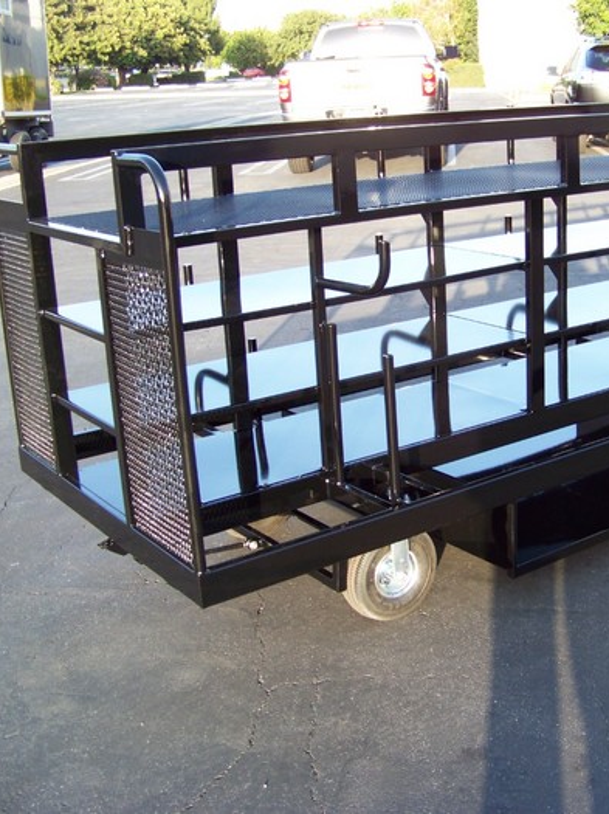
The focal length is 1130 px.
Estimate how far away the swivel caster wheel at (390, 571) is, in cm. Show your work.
Opposite edges: (345, 576), (435, 576)
Actual span ≈ 25.2 cm
Apparent span = 435 - 345 = 90 px
Distance = focal length · actual span / apparent span = 1130 · 25.2 / 90 = 316.4 cm
